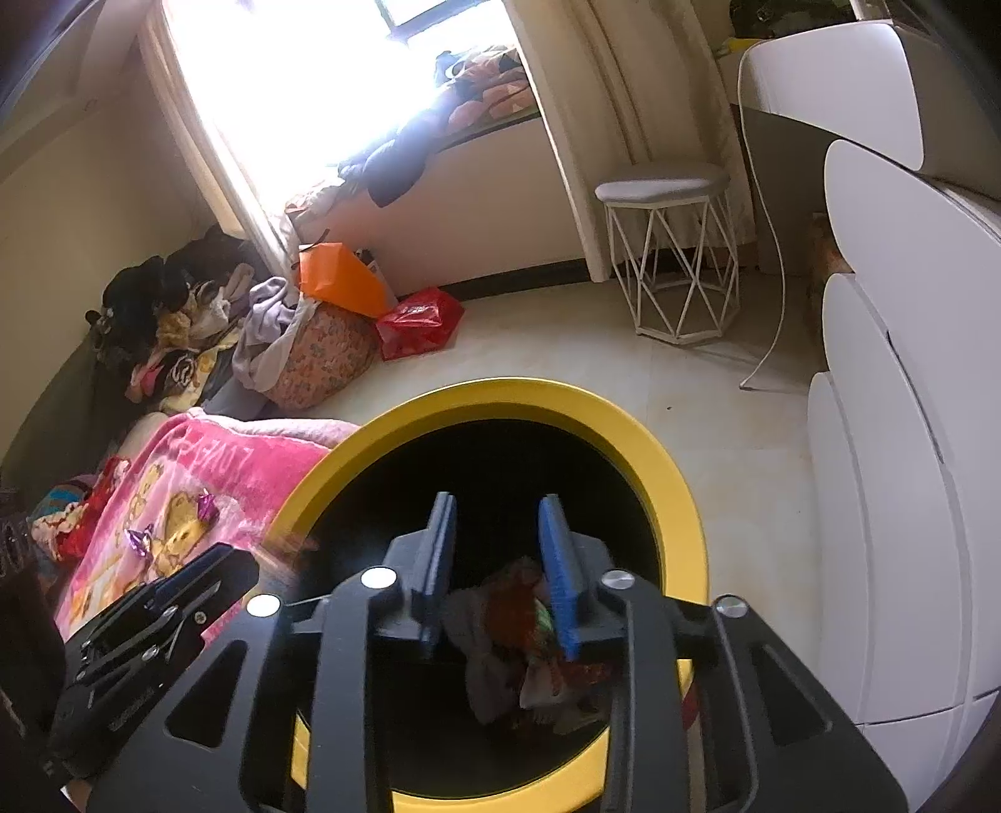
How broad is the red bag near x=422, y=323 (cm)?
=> My estimate is 37.0 cm.
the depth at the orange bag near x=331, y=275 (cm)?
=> Estimated at 136.5 cm.
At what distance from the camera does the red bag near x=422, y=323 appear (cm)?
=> The camera is 144.2 cm from the red bag near x=422, y=323.
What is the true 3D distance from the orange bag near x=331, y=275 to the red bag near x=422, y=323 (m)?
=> Approximately 0.429 m.
